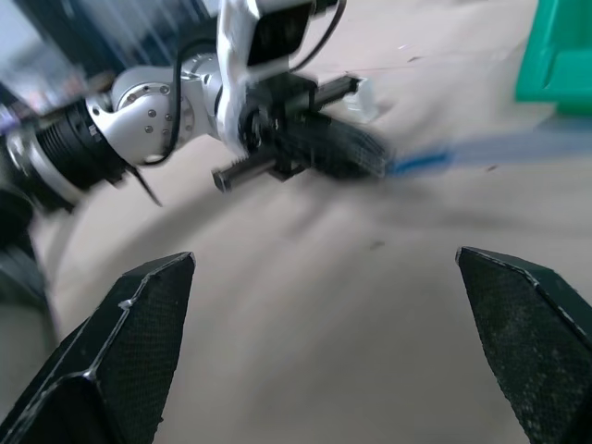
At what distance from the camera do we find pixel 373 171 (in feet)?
0.599

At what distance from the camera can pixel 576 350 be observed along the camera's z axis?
0.060 m

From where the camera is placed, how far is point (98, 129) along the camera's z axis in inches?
10.01

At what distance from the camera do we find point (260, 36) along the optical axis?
0.196m

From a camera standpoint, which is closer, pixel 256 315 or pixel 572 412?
pixel 572 412

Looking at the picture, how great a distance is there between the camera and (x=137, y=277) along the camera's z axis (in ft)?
0.247

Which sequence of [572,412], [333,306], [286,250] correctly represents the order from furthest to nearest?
[286,250] > [333,306] > [572,412]

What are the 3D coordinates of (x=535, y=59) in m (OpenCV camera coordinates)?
(0.138, -0.092, 0.205)

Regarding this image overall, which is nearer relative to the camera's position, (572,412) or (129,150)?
(572,412)

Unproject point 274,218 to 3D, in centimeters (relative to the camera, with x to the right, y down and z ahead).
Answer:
(-1.2, -0.2, 26.6)

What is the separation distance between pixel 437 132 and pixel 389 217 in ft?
0.277

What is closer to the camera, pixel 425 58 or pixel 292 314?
pixel 292 314

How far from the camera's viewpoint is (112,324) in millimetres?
64

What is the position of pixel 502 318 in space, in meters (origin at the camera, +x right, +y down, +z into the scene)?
(0.047, 0.022, 0.081)

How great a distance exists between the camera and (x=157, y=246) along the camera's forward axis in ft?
1.050

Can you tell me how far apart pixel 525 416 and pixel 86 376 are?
0.266 ft

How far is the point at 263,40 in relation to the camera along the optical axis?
20.0cm

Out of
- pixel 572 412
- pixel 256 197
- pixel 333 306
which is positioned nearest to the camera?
pixel 572 412

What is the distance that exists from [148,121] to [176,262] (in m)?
0.205

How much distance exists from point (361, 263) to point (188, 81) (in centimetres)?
17.7

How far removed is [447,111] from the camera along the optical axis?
0.873 ft

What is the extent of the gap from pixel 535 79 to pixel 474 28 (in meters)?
0.184

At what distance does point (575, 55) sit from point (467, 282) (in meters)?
0.184
